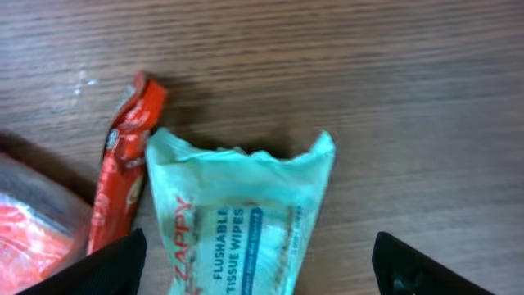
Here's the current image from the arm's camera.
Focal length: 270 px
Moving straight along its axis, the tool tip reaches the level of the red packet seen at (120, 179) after 0.8 inches.
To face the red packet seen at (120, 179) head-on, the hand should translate 2.2 inches left and 0.6 inches up.
